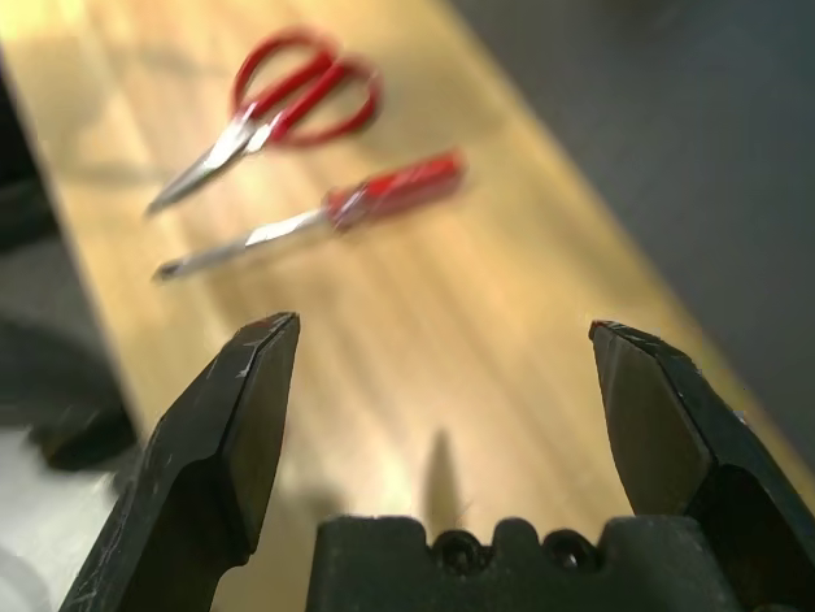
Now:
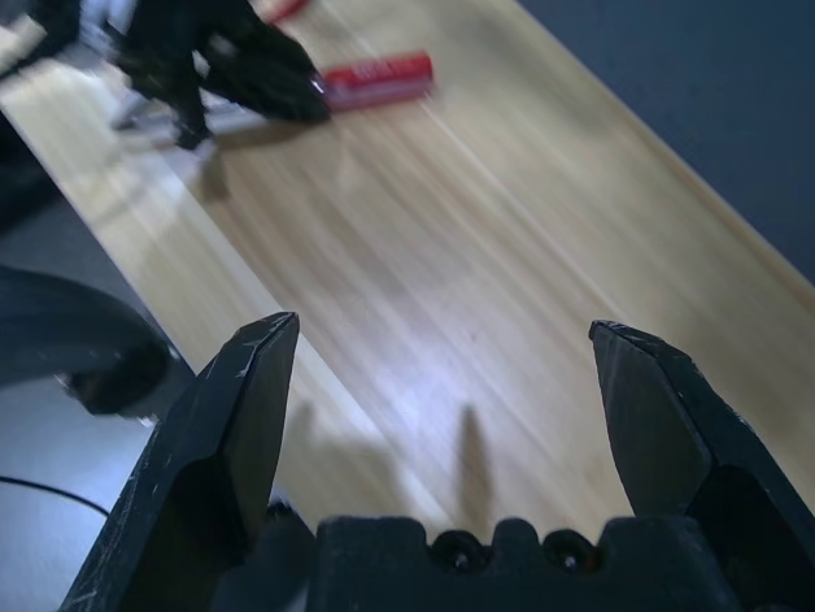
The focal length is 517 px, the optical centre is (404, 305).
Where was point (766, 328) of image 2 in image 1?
hidden
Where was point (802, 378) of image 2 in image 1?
out of view
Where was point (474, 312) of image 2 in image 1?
[469, 481]
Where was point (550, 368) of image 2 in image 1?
hidden
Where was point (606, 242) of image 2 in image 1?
hidden
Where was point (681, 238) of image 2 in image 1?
hidden
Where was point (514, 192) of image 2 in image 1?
[531, 355]
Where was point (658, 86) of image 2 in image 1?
[691, 276]
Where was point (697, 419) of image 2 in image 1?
on the gripper
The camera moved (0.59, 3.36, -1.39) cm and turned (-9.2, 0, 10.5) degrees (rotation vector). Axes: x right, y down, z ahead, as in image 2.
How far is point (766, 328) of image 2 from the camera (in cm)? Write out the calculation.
In image 1: hidden, so can't triangulate
Depth ≈ 27.4 cm
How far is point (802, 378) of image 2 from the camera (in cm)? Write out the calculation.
In image 1: out of view, so can't triangulate
Depth ≈ 26.7 cm
